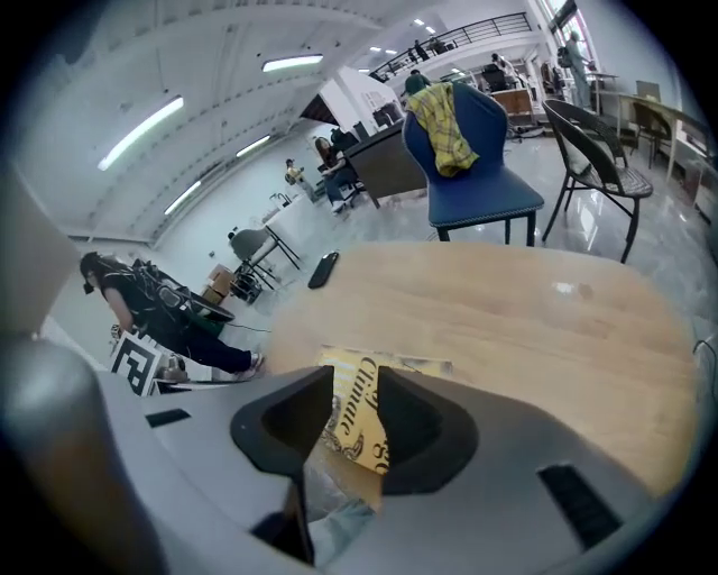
How much distance separates the camera from point <292, 268>, in m?
about 2.13 meters
Do you have the blue chair in sight? Return a boolean.
true
